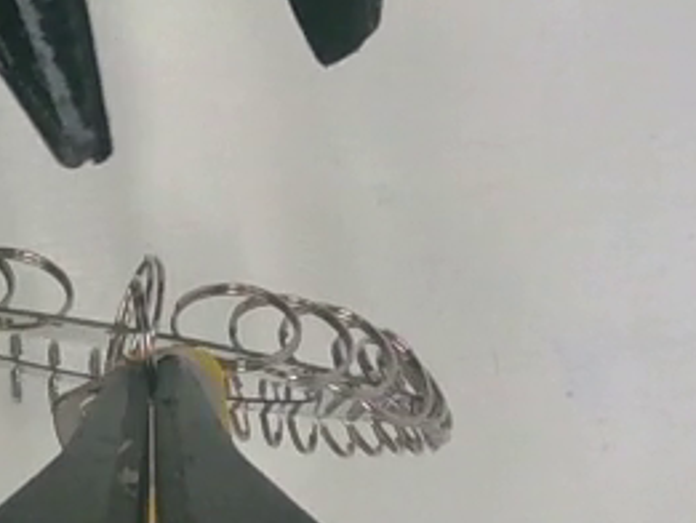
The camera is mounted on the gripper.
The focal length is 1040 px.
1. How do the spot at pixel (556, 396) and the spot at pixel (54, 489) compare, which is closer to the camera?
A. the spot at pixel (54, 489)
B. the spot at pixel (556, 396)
A
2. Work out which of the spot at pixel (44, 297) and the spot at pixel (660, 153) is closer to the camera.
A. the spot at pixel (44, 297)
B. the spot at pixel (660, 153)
A
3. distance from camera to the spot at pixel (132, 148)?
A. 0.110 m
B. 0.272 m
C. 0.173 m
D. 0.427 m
D
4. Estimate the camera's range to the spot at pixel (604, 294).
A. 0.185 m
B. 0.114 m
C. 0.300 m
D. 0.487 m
D
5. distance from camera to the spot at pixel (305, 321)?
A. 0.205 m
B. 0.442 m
B
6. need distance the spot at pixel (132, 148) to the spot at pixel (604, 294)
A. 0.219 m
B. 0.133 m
A
